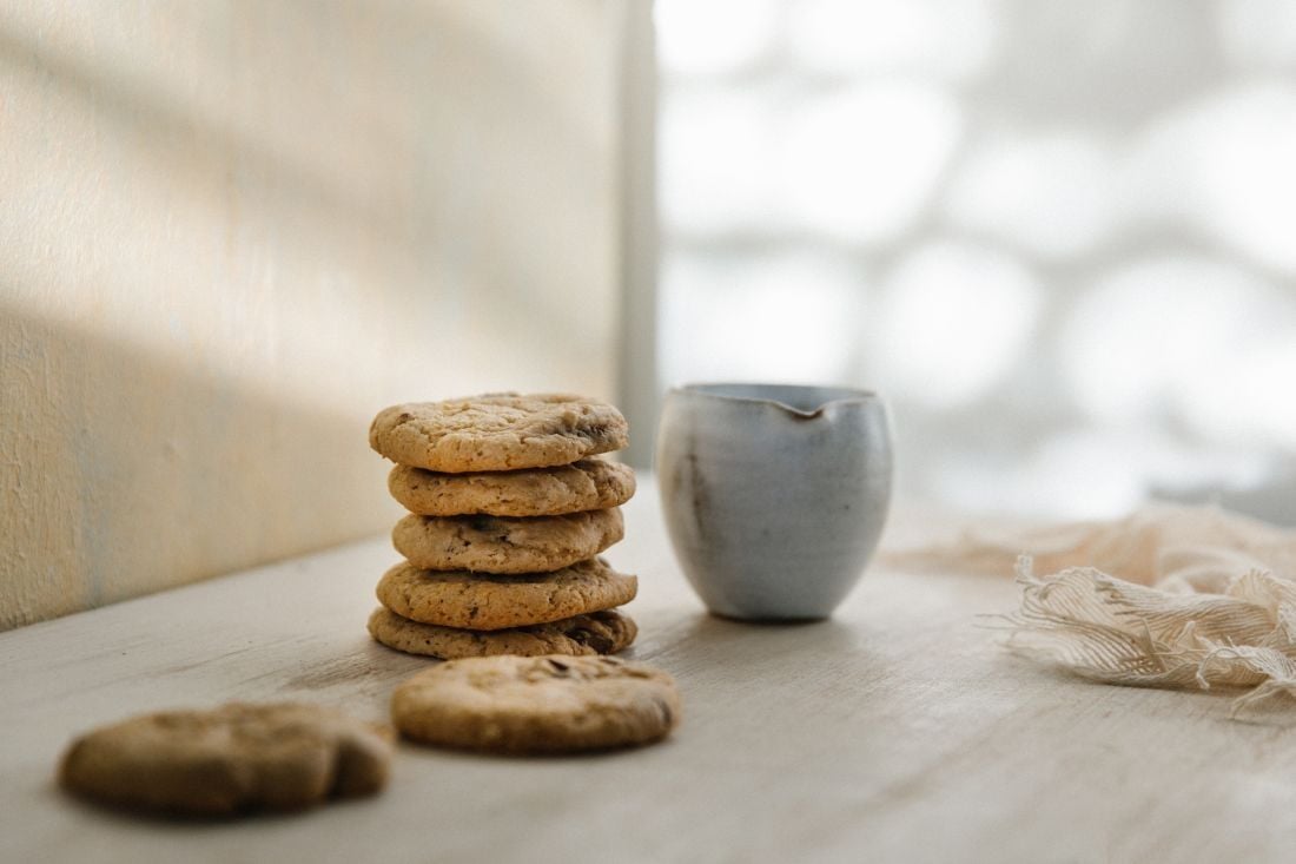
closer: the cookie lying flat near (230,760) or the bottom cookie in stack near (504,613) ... the cookie lying flat
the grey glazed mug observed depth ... 26.2 inches
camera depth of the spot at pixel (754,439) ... 26.1 inches
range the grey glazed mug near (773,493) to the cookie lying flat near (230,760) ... 8.9 inches
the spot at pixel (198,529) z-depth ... 28.4 inches
